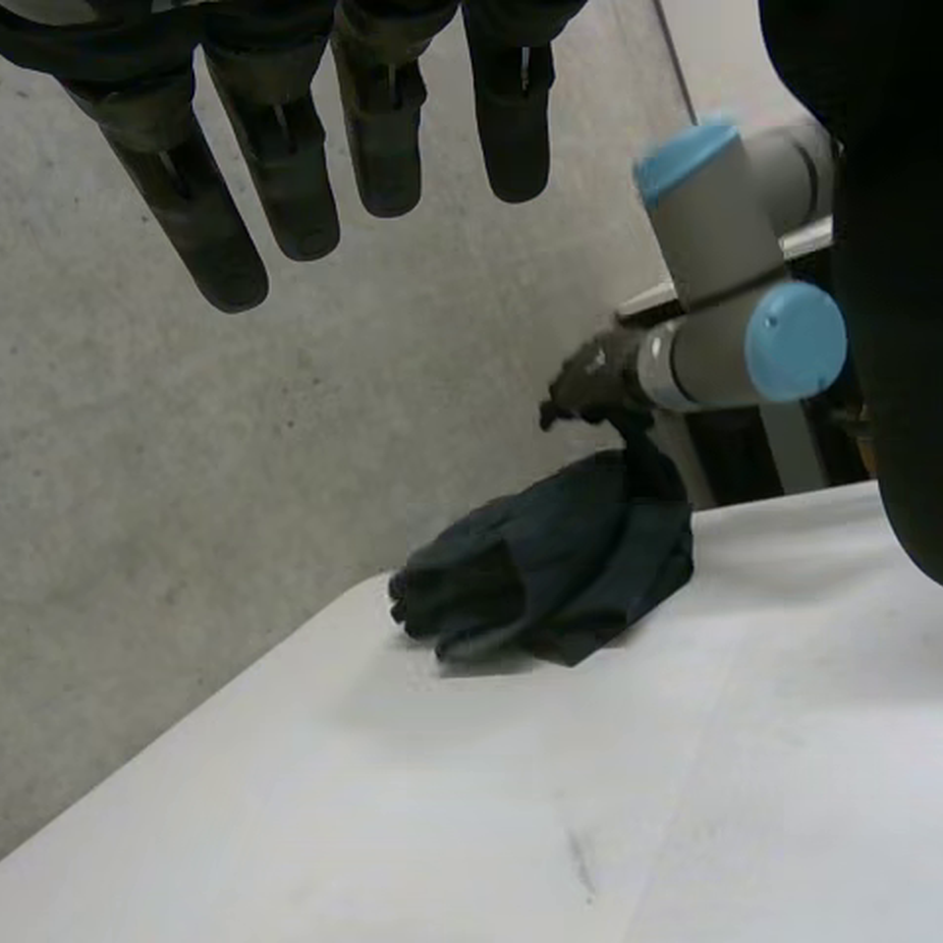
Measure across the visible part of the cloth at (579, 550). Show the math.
Actual size ≈ 22.8 cm
Endpoints: (437, 646), (681, 482)
Apparent size = √((681 - 437)² + (646 - 482)²) = 294 px
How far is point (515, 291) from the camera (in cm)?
138.9
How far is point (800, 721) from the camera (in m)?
0.388
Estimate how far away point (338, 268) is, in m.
1.024
